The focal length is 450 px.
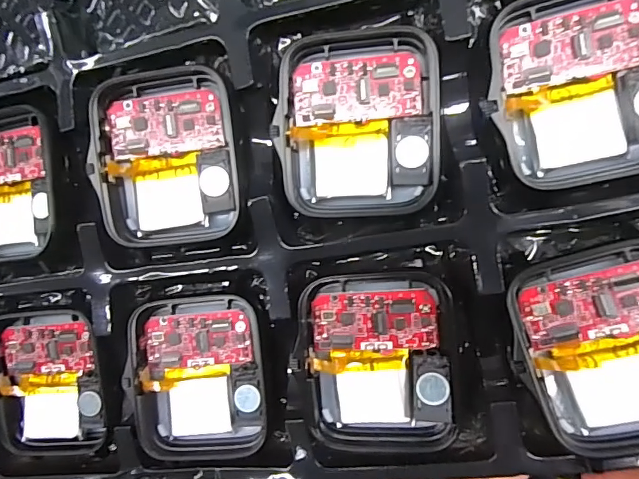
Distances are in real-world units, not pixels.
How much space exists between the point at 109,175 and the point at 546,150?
106mm

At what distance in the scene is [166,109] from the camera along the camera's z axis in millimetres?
113

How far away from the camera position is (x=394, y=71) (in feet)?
0.35

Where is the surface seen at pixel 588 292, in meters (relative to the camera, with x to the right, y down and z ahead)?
(0.060, 0.012, 0.105)

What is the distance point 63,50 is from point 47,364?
88 mm

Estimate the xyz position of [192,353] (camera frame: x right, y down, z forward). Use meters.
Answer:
(-0.035, 0.031, 0.120)

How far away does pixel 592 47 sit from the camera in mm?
104

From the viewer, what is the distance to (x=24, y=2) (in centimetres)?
12.7

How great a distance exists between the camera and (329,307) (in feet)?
0.37

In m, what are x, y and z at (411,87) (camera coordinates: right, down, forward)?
(0.021, -0.035, 0.108)

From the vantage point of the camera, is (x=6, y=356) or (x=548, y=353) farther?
(x=6, y=356)

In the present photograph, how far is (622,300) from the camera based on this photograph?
0.337 ft

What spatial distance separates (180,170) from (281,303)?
4.3cm

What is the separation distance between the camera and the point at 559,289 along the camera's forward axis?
0.350 ft

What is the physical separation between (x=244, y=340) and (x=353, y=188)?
4.9 cm

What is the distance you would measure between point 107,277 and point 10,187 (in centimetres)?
4.1

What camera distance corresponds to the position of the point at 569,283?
0.11 m

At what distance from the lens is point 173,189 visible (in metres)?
0.12

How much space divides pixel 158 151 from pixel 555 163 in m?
0.10

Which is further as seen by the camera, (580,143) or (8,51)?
(8,51)
